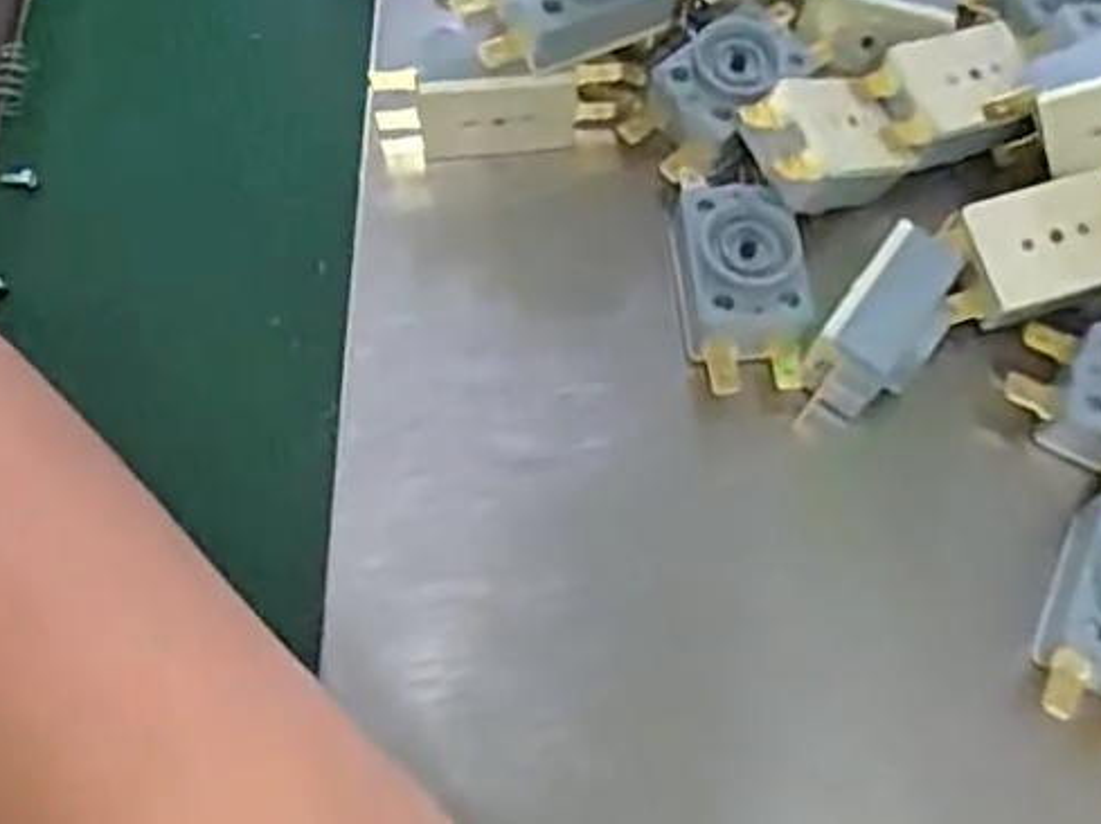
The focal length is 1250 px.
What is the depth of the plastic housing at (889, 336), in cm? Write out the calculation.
Endpoints: (940, 235), (801, 430)
Real span ≈ 5.3 cm
Span in the image = sqrt((940 - 801)^2 + (430 - 235)^2) = 239 px
Depth = focal length * real span / span in the image = 1250 * 5.3 / 239 = 27.7 cm
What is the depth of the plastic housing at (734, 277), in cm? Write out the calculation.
Endpoints: (703, 182), (727, 396)
Real span ≈ 4.9 cm
Span in the image = sqrt((727 - 703)^2 + (396 - 182)^2) = 215 px
Depth = focal length * real span / span in the image = 1250 * 4.9 / 215 = 28.5 cm
